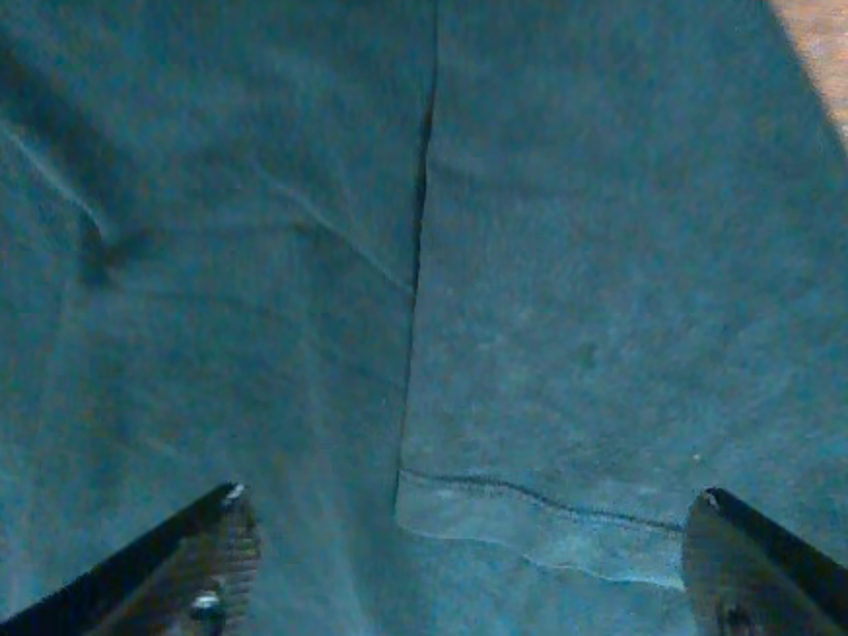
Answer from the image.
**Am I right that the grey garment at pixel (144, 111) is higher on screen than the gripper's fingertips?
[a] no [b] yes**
[b] yes

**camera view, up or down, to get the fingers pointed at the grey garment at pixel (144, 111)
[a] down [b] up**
[b] up

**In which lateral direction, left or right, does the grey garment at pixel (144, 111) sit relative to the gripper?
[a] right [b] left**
[b] left

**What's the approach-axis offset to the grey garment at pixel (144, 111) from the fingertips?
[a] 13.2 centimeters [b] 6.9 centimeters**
[a] 13.2 centimeters

